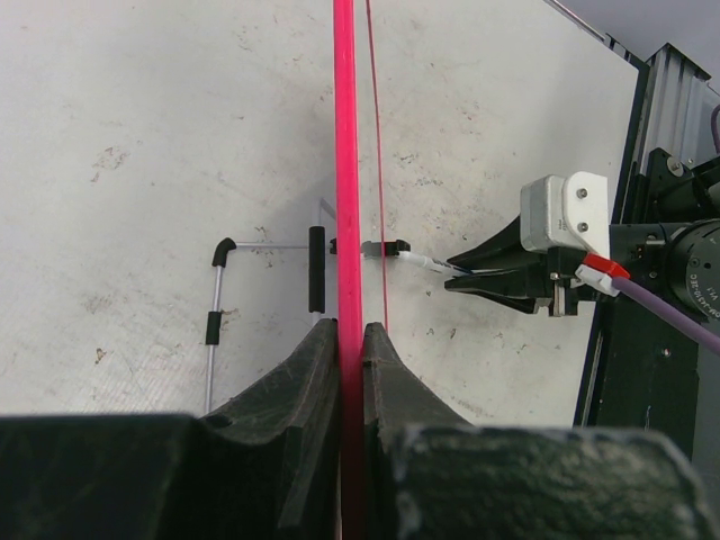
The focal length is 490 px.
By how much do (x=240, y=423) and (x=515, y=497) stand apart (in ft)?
0.165

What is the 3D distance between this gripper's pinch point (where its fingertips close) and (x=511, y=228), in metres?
0.249

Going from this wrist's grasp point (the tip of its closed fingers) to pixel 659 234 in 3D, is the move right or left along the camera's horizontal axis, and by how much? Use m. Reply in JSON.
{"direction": "right", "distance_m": 0.203}

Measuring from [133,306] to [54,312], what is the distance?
0.052 meters

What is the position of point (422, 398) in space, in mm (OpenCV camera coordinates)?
(11, 23, 85)

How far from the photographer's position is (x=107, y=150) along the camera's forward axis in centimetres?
40.0

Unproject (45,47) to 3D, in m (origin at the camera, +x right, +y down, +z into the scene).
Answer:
(-0.260, -0.184, 0.406)

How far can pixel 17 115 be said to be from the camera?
0.384 metres

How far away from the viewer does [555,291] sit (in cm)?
32.0

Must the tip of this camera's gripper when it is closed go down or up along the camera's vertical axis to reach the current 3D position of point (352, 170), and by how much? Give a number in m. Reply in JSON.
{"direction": "up", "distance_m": 0.045}

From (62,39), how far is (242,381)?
0.325 meters

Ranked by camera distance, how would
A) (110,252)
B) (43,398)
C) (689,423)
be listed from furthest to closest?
1. (689,423)
2. (110,252)
3. (43,398)

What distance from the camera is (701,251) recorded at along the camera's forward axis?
0.880 ft

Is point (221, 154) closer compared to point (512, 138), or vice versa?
point (221, 154)

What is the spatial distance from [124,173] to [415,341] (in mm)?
287

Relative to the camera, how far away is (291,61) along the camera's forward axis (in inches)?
19.23

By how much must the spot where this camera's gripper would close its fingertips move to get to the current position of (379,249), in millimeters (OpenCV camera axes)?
(21, -38, 308)

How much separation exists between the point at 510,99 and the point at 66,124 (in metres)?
0.467

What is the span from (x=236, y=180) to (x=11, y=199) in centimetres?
16.7

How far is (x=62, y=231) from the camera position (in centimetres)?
37.1

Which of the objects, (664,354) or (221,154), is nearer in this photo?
(221,154)

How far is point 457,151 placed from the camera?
20.92 inches

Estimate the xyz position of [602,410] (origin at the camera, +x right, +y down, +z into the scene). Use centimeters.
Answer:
(25.5, 14.7, 50.1)

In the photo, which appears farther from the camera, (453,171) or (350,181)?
(453,171)

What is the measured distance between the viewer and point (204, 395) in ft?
1.224

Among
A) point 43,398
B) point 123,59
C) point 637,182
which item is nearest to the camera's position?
point 43,398

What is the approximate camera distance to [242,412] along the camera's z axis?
0.078 metres
